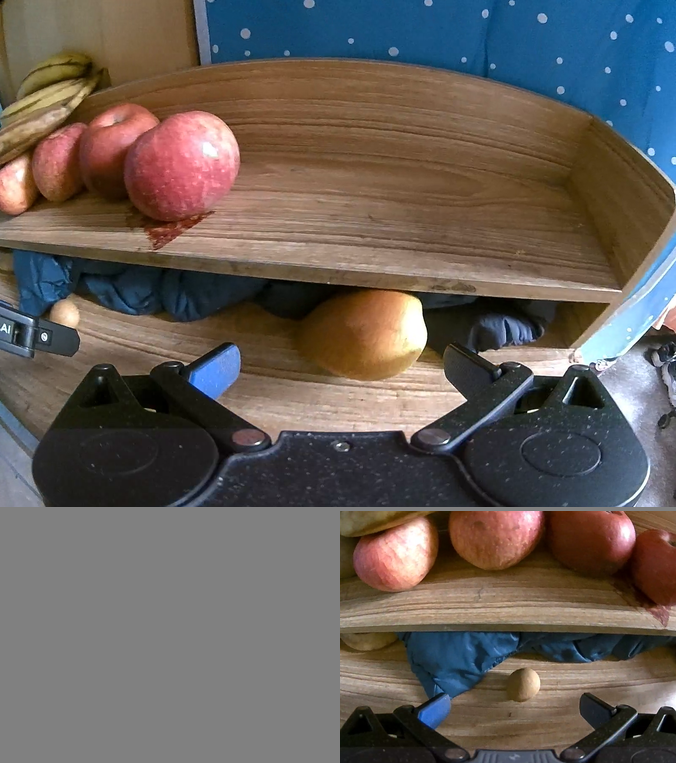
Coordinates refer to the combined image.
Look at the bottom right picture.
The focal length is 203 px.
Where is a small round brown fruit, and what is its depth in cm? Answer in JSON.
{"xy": [523, 684], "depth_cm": 15.9}
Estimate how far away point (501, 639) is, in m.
0.148
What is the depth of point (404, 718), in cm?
7.8
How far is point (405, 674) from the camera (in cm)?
17.9
